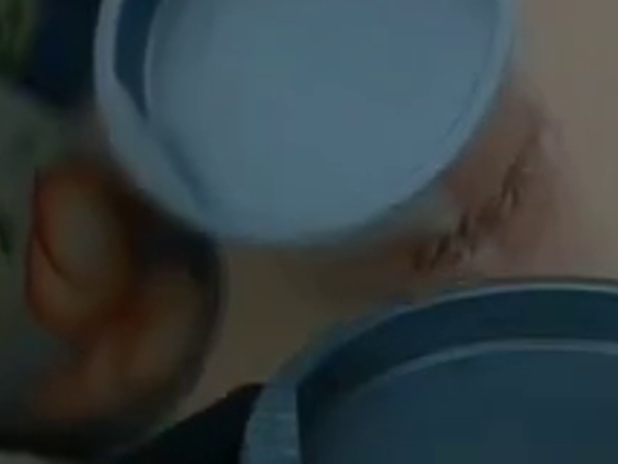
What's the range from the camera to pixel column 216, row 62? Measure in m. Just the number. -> 0.151
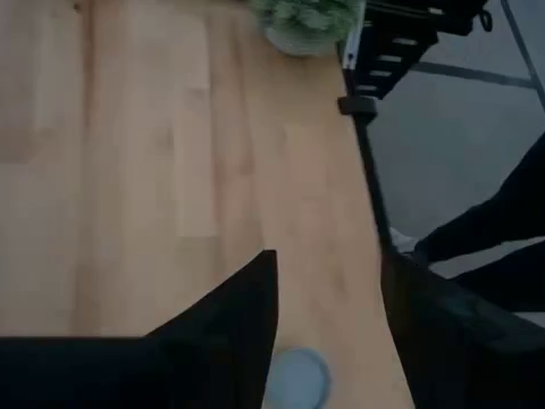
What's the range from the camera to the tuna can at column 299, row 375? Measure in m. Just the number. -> 0.356
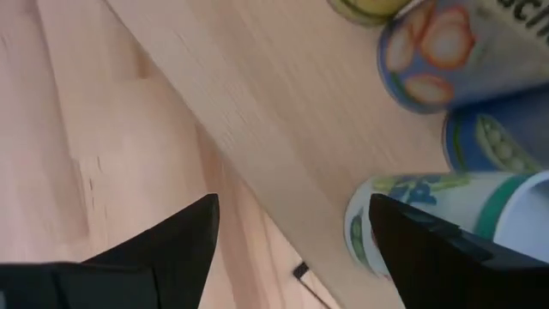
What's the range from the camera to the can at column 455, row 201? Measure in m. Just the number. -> 0.104
